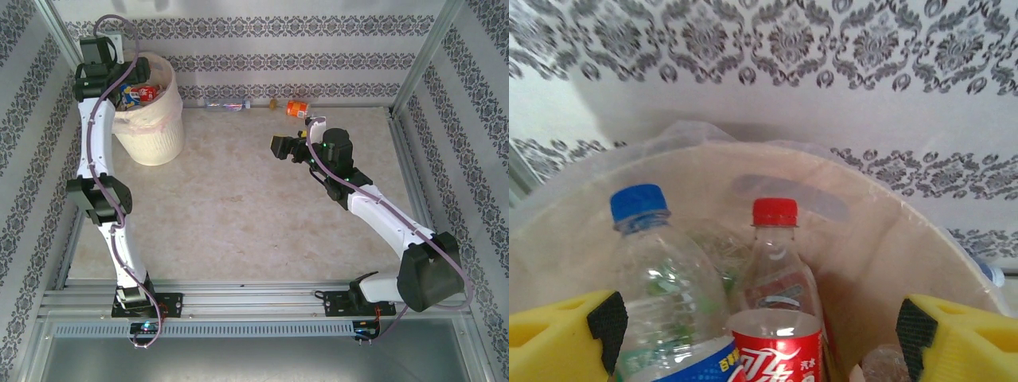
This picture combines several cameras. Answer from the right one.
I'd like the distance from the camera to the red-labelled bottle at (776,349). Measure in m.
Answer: It's about 0.173 metres away.
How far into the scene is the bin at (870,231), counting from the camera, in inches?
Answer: About 8.2 inches.
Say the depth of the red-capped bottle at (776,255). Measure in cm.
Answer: Estimated at 22.2 centimetres.
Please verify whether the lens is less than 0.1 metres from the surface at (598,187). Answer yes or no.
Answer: no
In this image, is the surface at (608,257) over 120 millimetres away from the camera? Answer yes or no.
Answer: yes
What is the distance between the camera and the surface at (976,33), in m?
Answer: I'd say 0.210 metres.
